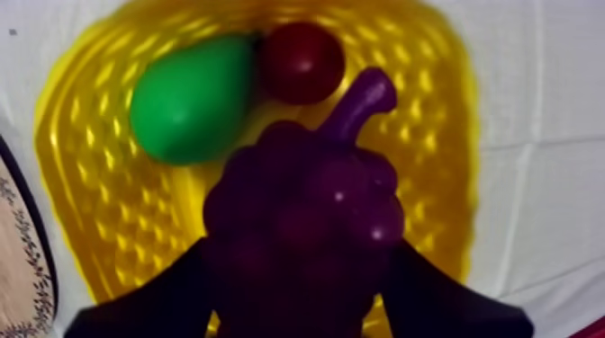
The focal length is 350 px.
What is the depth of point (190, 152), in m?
0.173
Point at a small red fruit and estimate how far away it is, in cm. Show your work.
Position in the image: (302, 60)
Endpoints: (257, 63), (344, 63)
Size in the image = 344 − 257 = 87 px
Actual size ≈ 4.6 cm
Depth = focal length × actual size / size in the image = 350 × 4.6 / 87 = 18.5 cm
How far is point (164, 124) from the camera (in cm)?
16.1
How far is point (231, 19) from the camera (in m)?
0.166
